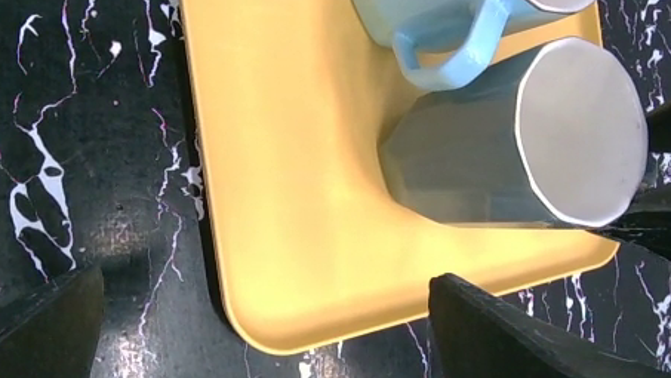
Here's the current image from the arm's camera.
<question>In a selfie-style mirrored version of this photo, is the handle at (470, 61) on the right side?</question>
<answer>no</answer>
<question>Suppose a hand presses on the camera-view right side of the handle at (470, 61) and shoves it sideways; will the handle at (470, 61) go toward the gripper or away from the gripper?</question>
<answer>toward the gripper</answer>
